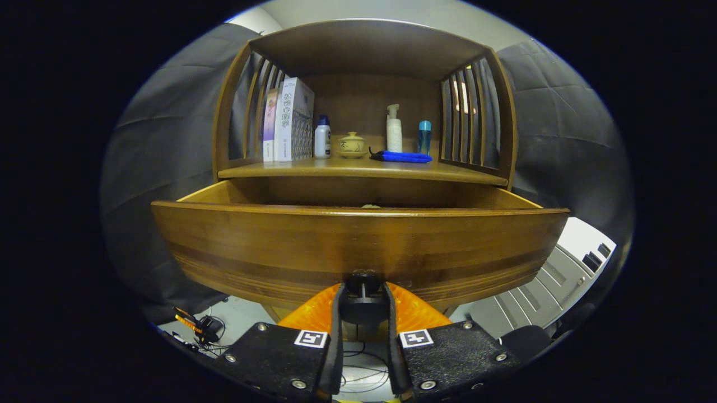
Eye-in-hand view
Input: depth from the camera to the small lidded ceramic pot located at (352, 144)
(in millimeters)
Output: 455 millimeters
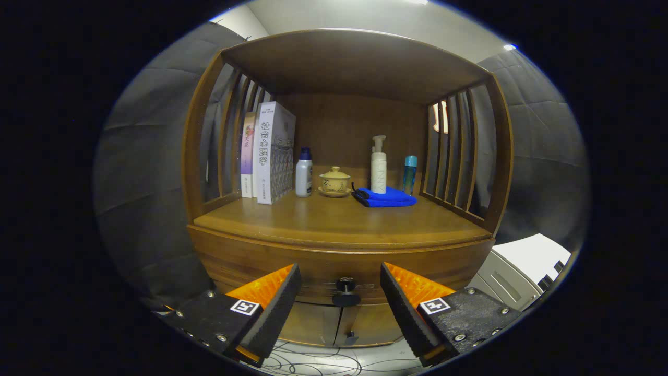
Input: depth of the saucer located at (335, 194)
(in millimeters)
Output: 432 millimeters
